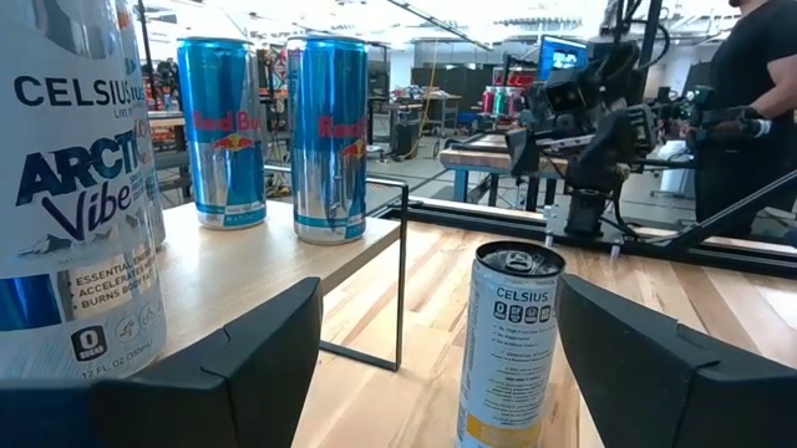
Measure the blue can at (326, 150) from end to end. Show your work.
Actual span: about 13.4 cm
Endpoints: (326, 36), (326, 243)
Apparent span = 243 - 36 = 207 px
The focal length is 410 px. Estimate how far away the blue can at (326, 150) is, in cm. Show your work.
Depth = focal length * actual span / apparent span = 410 * 13.4 / 207 = 26.5 cm
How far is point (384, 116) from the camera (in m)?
4.833
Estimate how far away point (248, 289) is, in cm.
22.6
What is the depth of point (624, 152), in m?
0.466
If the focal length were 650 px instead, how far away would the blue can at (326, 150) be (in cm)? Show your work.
Depth = focal length * actual span / apparent span = 650 * 13.4 / 207 = 42.1 cm
